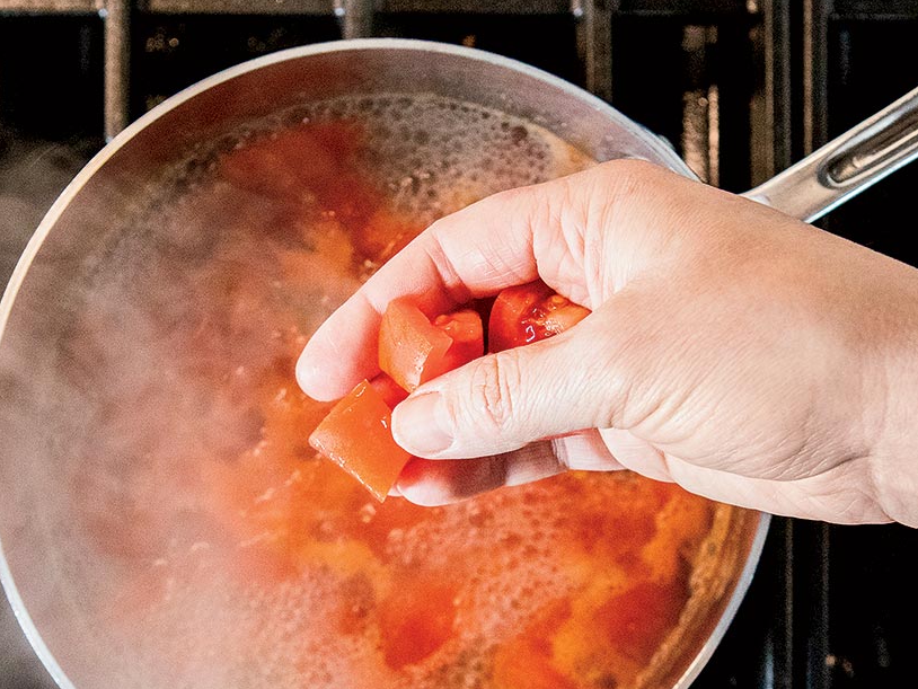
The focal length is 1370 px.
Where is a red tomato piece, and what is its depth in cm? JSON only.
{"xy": [362, 440], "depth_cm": 36.1}
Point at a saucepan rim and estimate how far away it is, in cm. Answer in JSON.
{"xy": [6, 568], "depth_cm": 36.5}
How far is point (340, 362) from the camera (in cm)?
38.0
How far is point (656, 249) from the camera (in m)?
0.334
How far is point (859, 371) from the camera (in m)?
0.325
